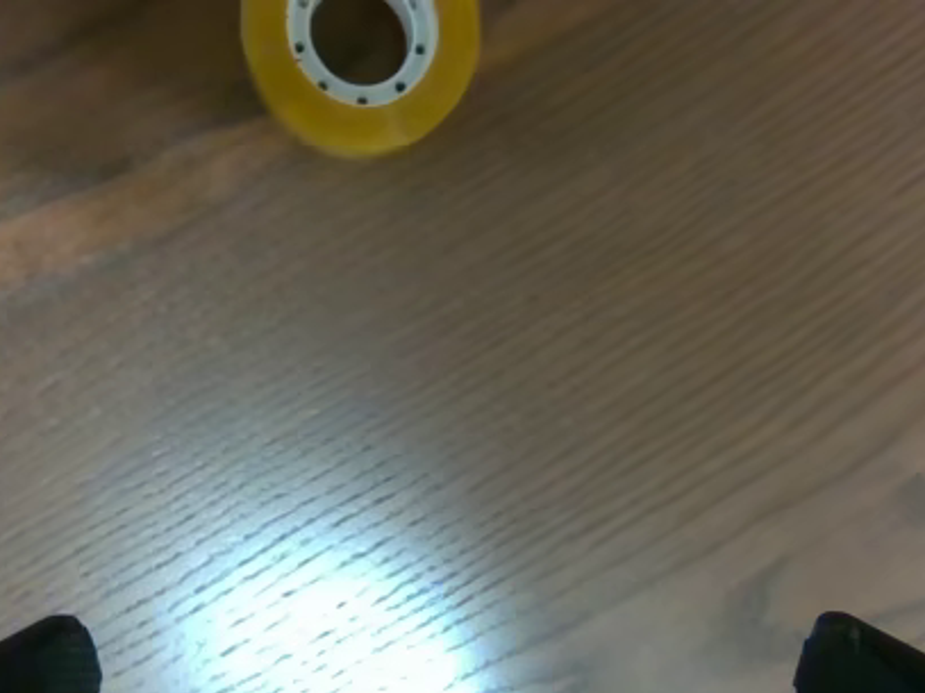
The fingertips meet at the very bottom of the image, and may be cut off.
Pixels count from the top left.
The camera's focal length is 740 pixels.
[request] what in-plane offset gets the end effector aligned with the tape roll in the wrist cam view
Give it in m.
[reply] left 0.019; up 0.060
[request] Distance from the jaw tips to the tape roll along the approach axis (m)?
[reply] 0.115
